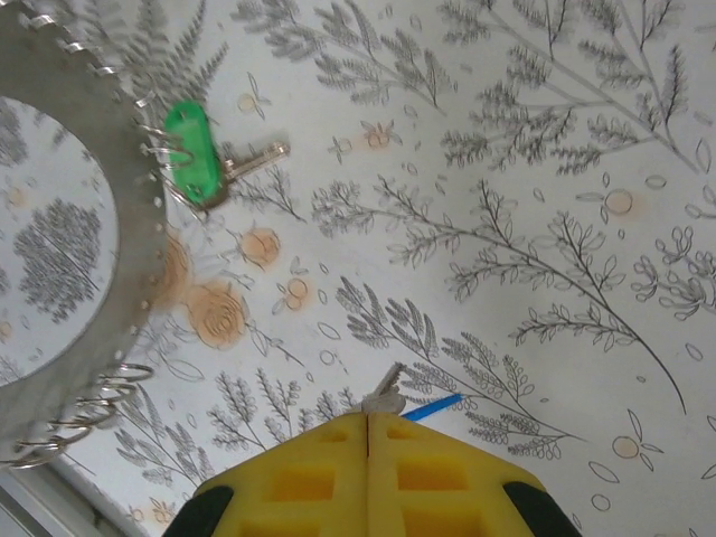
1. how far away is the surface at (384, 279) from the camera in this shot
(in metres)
The surface at (384, 279) lies at roughly 0.181 m from the camera.
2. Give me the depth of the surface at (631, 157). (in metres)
The surface at (631, 157) lies at roughly 0.158 m from the camera.
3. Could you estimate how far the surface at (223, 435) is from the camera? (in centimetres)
Looking through the camera, the surface at (223, 435) is about 19.9 cm away.
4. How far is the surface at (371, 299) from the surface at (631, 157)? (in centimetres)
From the surface at (371, 299) to the surface at (631, 157) it is 11.1 cm.
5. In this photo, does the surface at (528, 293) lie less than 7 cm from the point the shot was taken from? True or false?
false
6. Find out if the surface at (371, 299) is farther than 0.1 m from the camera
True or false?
true
